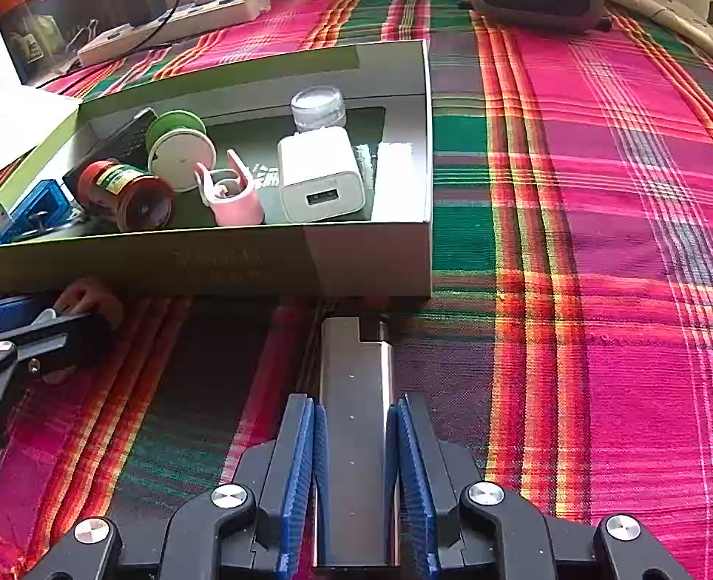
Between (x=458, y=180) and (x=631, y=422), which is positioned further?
(x=458, y=180)

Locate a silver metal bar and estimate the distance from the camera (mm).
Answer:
[358, 463], 110 mm

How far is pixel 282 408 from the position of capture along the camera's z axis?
13.8 centimetres

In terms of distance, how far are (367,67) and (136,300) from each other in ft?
0.57

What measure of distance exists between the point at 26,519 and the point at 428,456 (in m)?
0.15

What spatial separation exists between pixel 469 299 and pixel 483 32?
27.1 centimetres

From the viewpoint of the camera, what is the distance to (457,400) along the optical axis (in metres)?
0.13

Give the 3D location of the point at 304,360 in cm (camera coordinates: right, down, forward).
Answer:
(-1.7, 2.3, 14.9)

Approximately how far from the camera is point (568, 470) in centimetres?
11.1

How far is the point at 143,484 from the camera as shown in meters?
0.13

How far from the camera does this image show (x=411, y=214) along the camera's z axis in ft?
0.60

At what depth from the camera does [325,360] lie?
13.1 cm

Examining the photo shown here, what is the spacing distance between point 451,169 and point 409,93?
0.239ft

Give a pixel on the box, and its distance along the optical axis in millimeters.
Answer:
(205, 256), 151 millimeters

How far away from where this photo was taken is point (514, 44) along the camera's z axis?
29.4cm

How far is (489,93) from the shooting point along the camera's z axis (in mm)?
244

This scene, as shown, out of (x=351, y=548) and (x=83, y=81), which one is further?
(x=83, y=81)

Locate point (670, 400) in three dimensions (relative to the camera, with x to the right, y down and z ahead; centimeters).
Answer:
(10.0, 3.5, 11.7)

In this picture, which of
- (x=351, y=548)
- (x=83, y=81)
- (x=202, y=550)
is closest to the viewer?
(x=202, y=550)
